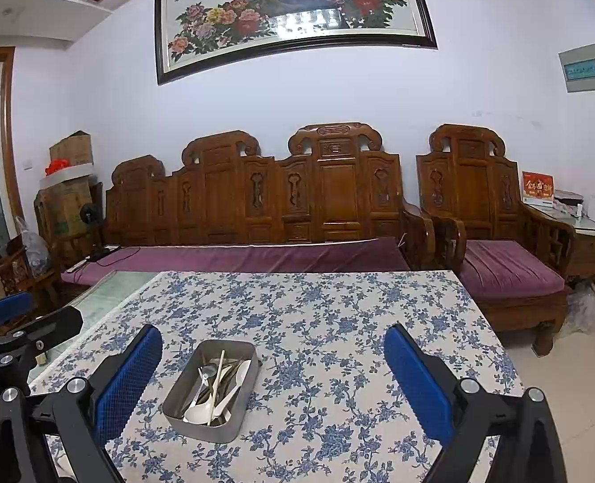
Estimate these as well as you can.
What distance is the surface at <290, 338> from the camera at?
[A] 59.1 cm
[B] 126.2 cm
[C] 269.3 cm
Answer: [A]
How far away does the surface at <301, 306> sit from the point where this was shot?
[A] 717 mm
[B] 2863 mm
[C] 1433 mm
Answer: [A]
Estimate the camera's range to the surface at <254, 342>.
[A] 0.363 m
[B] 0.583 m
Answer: [B]
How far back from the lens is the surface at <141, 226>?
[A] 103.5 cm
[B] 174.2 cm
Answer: [B]
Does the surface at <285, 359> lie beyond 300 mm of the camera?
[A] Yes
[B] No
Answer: [A]
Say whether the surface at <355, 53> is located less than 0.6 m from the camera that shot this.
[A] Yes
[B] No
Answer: [B]
